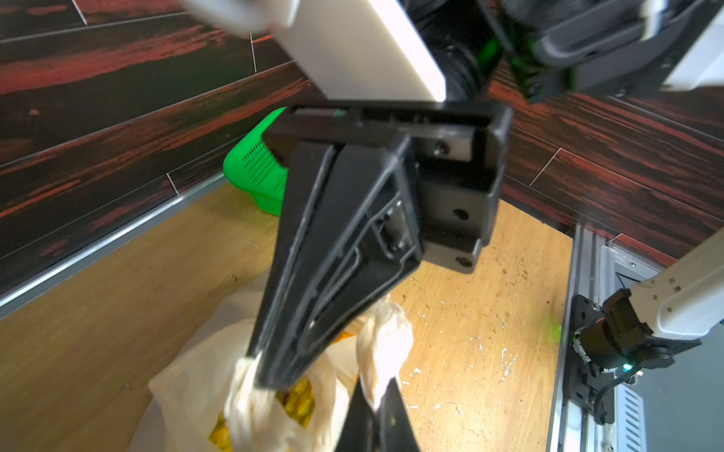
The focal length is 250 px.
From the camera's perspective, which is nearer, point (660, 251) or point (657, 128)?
point (657, 128)

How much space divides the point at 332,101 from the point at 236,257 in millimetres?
415

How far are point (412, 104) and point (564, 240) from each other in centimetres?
68.3

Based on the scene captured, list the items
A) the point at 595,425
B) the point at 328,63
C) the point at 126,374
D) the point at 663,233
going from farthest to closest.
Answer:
the point at 663,233 → the point at 595,425 → the point at 126,374 → the point at 328,63

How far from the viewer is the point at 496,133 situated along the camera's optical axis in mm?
78

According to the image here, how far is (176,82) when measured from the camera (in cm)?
40.7

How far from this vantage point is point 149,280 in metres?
0.40

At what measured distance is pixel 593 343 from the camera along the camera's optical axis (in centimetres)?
40.5

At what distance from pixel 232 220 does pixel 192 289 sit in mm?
134

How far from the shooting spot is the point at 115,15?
0.32 m

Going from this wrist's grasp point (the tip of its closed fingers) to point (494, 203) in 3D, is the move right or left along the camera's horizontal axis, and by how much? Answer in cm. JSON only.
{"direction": "right", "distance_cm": 4.5}

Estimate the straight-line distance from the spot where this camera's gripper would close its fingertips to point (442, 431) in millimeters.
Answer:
341

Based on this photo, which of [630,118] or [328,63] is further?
[630,118]

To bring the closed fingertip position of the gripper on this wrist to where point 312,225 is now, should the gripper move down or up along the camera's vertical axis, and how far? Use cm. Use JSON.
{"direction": "up", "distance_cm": 5.2}

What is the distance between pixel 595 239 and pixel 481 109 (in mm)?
728

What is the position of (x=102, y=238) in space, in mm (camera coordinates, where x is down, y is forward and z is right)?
(15, 425, -448)

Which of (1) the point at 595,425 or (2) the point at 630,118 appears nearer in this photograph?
(1) the point at 595,425

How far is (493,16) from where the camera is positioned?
11.0 centimetres

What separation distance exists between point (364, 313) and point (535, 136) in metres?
0.62

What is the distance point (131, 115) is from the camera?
1.240ft

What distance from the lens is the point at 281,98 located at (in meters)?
0.61

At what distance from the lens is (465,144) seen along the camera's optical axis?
0.276ft

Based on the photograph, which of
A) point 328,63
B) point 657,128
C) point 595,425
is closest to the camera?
point 328,63

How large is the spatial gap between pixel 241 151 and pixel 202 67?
137mm

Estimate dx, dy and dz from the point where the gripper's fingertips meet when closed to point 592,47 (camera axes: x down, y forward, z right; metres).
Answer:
(-0.117, 0.004, 0.086)

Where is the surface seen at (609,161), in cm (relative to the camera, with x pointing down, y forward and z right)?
(-13.0, 51.8, 48.6)

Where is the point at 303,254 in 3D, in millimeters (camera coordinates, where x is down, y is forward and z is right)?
(8, 83, -22)
